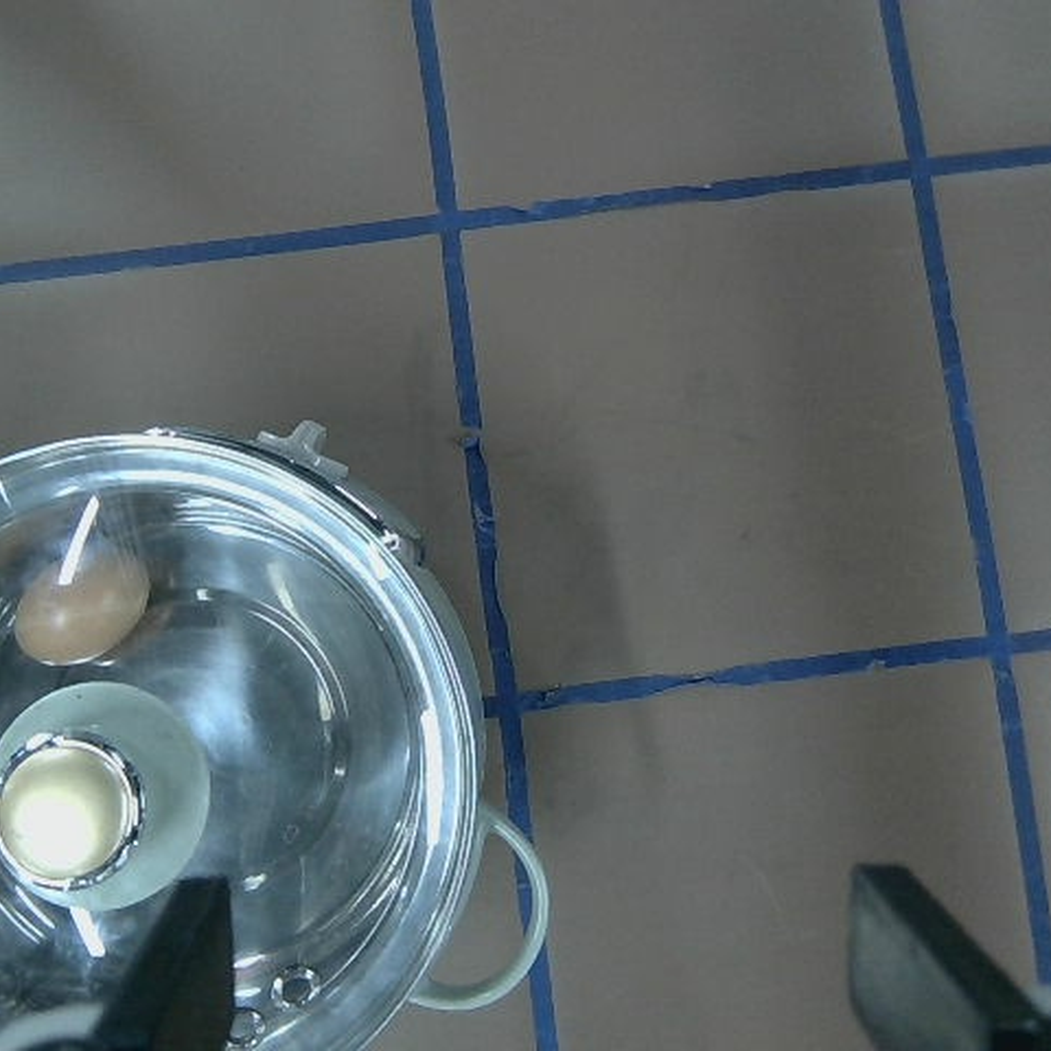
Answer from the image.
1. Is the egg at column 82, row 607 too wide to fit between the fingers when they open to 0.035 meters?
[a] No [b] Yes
b
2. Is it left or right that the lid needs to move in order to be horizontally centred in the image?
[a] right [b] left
a
